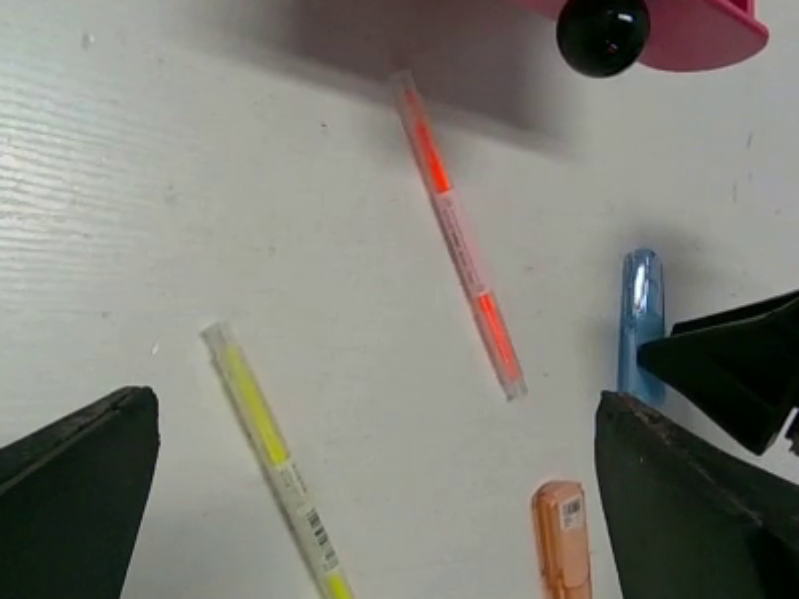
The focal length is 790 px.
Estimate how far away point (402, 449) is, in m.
0.322
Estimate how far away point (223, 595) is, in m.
0.268
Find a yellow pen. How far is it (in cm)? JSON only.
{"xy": [229, 362], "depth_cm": 27.0}
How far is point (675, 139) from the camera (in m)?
0.470
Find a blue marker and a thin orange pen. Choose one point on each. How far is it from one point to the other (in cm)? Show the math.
Blue marker: at (641, 276), depth ≈ 42.8 cm
Thin orange pen: at (484, 306), depth ≈ 35.0 cm
Offset in the image plane ≈ 9.5 cm
Depth offset = 42.8 - 35.0 = 7.8 cm
Total distance = √(offset in the image plane² + depth offset²) = √(9.5² + 7.8²) = 12.3 cm
